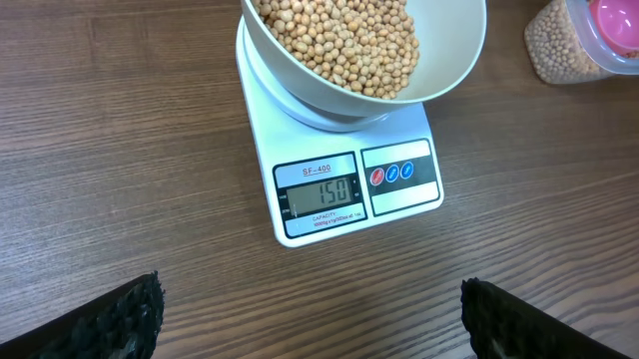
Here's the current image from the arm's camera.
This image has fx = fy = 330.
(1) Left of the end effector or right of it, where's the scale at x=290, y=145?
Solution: left
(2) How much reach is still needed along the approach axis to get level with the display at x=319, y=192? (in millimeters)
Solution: about 148 millimeters
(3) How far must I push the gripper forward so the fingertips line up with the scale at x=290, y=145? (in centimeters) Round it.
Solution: about 16 centimeters
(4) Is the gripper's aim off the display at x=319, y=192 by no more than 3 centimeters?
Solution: no
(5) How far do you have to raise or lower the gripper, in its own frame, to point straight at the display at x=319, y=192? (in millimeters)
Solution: down: 46 millimeters
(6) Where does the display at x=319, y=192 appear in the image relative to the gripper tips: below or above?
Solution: above
